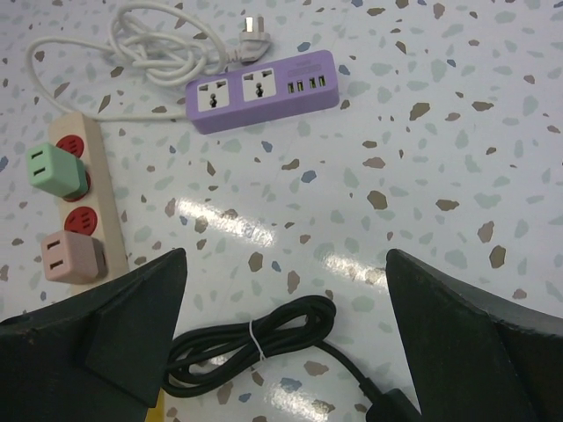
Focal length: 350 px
### Which way, right or left in the camera's view, would the purple power strip located at (252, 94) move if kicked on the side turned toward the beige power strip located at (75, 123)?
Right.

### From which side of the photo should a sideways-moving cover start so that the purple power strip located at (252, 94) stays visible longer than the beige power strip located at (75, 123), right or left?
Left.

### Which half of a non-mirrored copy of this photo contains the green plug located at (55, 171), left or right?
Left.

